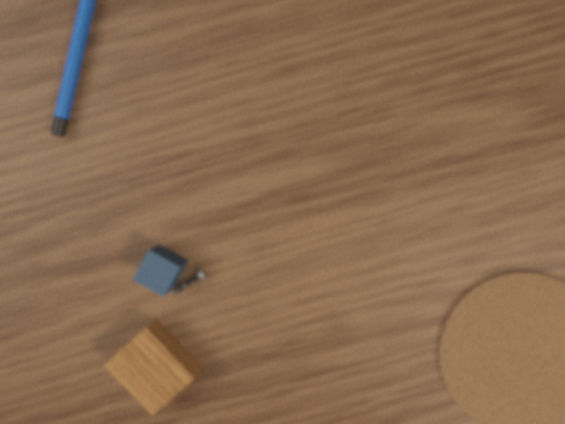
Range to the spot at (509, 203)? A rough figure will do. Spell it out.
three hundred fifty-two millimetres

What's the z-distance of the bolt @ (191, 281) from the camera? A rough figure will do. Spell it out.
three hundred seventy-five millimetres

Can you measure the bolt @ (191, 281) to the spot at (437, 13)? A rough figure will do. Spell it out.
two hundred six millimetres

